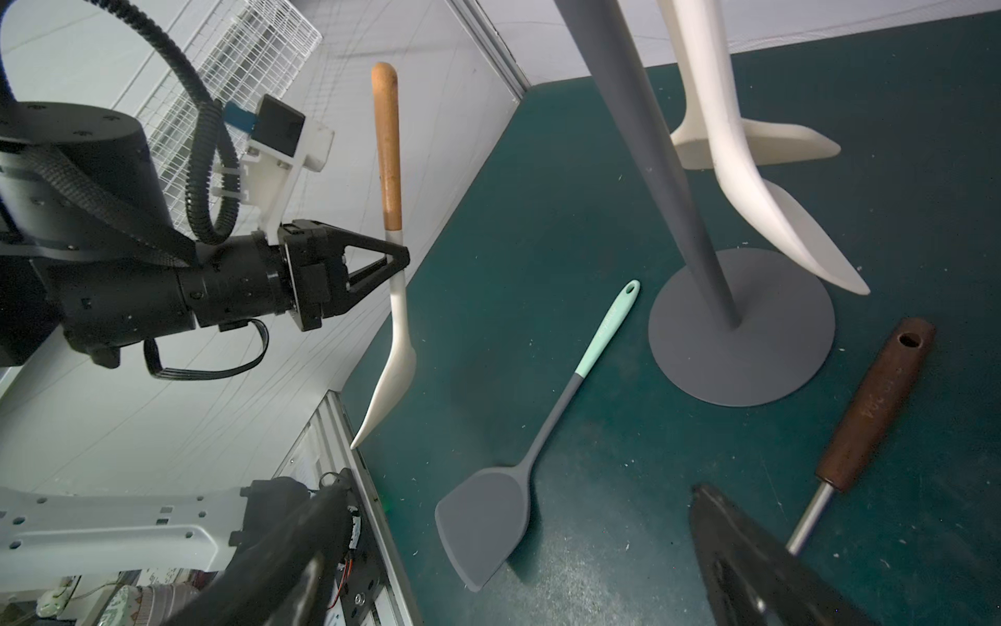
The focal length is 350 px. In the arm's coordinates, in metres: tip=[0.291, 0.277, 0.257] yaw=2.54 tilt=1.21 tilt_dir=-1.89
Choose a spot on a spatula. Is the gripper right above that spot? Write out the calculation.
Spatula: at (387, 152)
Spot straight below the gripper: (712, 563)
Offset right in the image ≈ -0.105 m
Offset up in the image ≈ 0.235 m
Image right, in the arm's axes = (cos(yaw), sin(yaw)) = (cos(2.54), sin(2.54)) = (-0.824, 0.566)
Image up, in the arm's axes = (-sin(yaw), cos(yaw)) = (-0.566, -0.824)
Move = offset right · image right + offset up · image up = -0.105 · (-0.824, 0.566) + 0.235 · (-0.566, -0.824) = (-0.046, -0.253) m
Target = tip + move = (0.291, 0.277) + (-0.046, -0.253) = (0.245, 0.024) m
Distance to move = √((-0.046)² + (-0.253)²) = 0.257 m
Lined up (within 0.02 m)? 0.257 ≥ 0.02, so no
